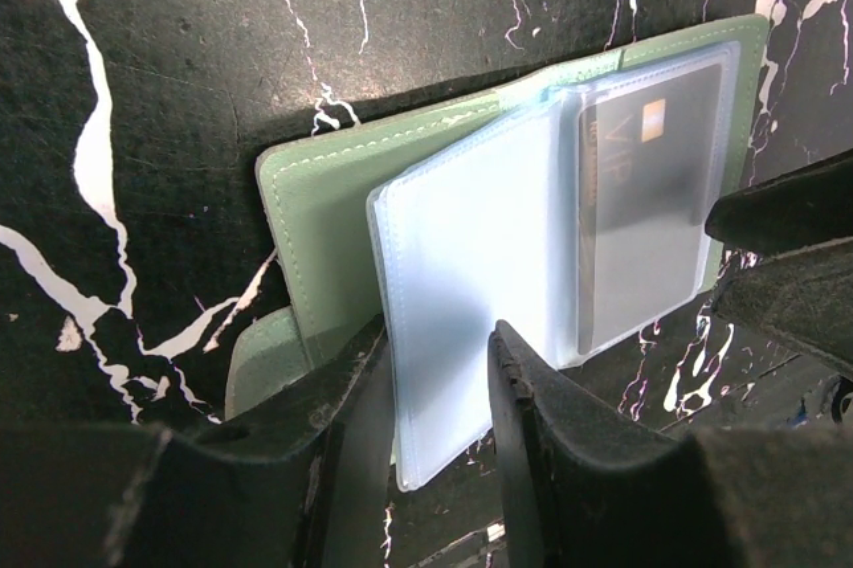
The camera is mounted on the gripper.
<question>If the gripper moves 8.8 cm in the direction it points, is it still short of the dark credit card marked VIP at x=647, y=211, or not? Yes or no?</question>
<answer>no</answer>
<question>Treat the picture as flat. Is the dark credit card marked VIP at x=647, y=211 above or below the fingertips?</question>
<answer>above</answer>
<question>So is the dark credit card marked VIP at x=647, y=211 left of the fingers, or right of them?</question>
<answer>right</answer>
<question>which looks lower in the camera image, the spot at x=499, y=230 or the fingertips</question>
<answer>the fingertips</answer>
